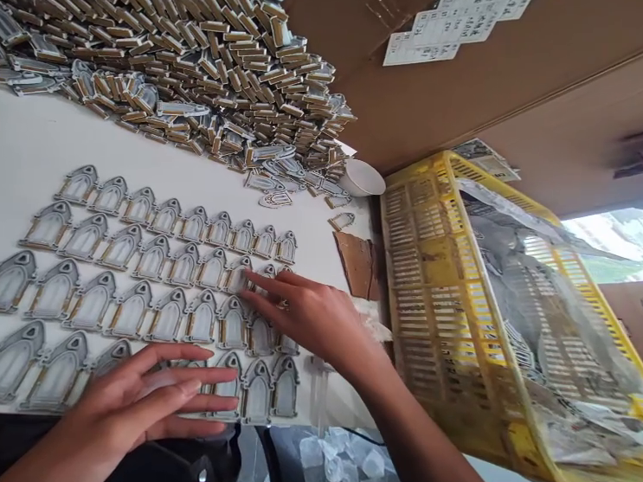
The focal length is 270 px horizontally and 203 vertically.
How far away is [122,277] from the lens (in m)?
0.246

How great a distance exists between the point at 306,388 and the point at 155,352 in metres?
0.219

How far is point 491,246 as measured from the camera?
2.914 ft

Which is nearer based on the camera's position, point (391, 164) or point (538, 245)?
point (391, 164)

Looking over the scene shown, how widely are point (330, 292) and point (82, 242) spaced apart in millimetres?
281

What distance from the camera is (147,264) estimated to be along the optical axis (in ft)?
0.895

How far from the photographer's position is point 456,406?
0.420 metres

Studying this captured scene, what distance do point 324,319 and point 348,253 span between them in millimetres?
258

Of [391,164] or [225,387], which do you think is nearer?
[225,387]

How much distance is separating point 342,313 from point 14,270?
1.076ft

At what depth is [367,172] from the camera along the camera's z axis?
64.6 cm

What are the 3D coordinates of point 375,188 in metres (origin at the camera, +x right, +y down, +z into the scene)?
(0.105, -0.149, 0.637)

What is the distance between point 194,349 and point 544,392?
368 mm

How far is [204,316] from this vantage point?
0.982 ft

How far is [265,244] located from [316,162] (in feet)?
0.813

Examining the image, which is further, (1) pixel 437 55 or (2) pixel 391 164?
(2) pixel 391 164

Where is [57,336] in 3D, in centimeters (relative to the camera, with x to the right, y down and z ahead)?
(-22.9, 11.8, 18.8)

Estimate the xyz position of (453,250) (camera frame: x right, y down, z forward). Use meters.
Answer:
(0.182, 0.017, 0.502)

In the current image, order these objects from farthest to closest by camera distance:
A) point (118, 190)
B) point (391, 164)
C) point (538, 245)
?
point (538, 245)
point (391, 164)
point (118, 190)

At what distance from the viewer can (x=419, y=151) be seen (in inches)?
24.52

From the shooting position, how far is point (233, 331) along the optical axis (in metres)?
0.318

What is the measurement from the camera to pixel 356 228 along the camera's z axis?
60.7 cm

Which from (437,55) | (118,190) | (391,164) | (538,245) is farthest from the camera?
(538,245)
